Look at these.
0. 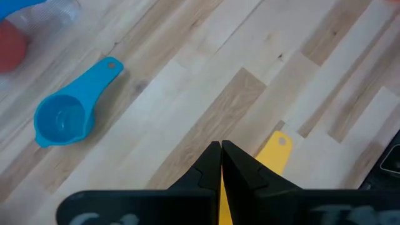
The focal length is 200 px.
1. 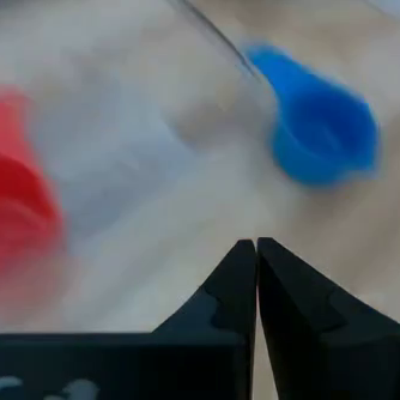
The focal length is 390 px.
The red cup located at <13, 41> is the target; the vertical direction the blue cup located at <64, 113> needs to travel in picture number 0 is up.
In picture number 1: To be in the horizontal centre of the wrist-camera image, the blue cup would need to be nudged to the left.
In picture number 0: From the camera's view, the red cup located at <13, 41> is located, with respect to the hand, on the left.
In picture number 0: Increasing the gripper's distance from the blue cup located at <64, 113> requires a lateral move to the right.
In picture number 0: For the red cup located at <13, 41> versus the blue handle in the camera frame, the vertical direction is up.
